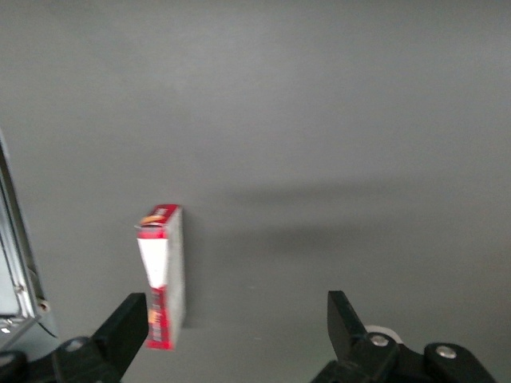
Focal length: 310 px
[request] In gripper-forward terms, how far away is the red cookie box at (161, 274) from the tips (mm)?
[reply] About 276mm.
[request] Tell me whether the red cookie box is left or right of the end effector.
[reply] Left.
